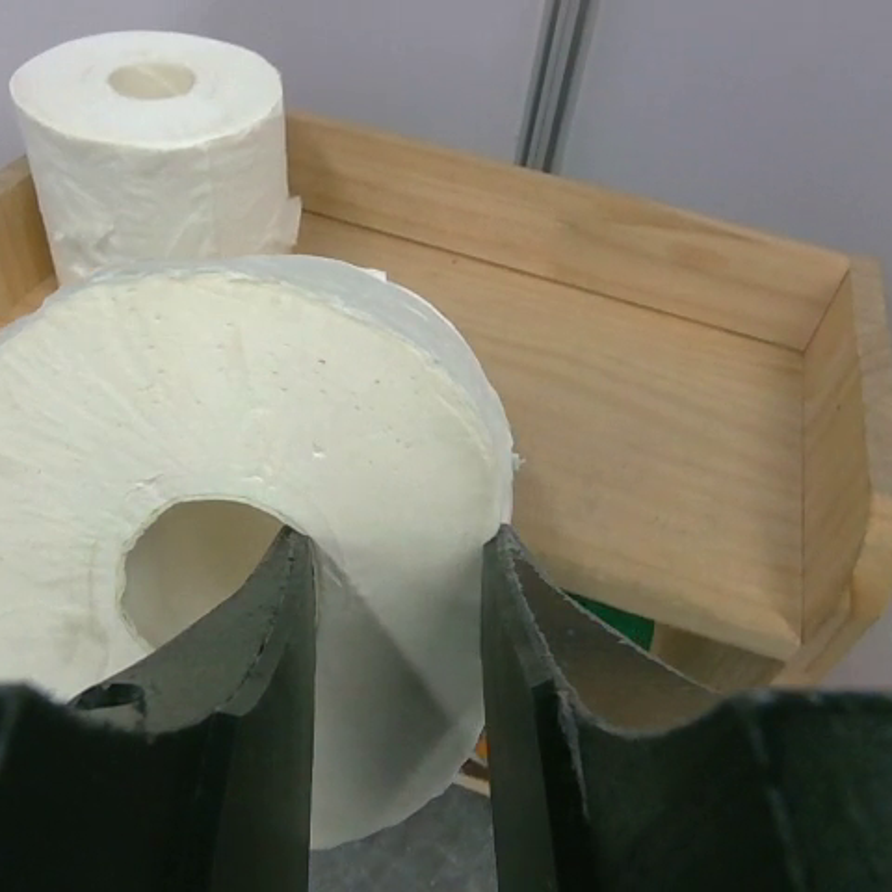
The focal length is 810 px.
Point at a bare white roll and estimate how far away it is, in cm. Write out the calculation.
Position in the image: (151, 106)
Edge pixels: (32, 167), (284, 128)
Apparent size = √((284 − 32)² + (167 − 128)²) = 255 px
True size ≈ 10.2 cm
Depth = focal length × true size ÷ apparent size = 810 × 10.2 ÷ 255 = 32.4 cm
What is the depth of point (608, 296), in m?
0.434
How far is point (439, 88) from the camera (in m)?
0.630
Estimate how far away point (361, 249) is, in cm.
44.1
